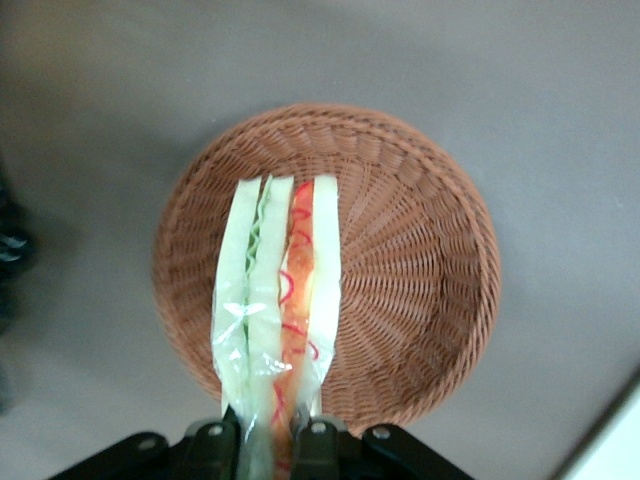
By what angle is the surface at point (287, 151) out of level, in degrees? 57
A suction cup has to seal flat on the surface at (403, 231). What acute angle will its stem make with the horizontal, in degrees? 85
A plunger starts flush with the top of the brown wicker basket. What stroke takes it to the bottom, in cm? 4
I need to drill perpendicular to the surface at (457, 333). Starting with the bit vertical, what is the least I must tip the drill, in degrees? 68
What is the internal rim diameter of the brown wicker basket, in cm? 27
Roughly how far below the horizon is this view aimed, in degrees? 77
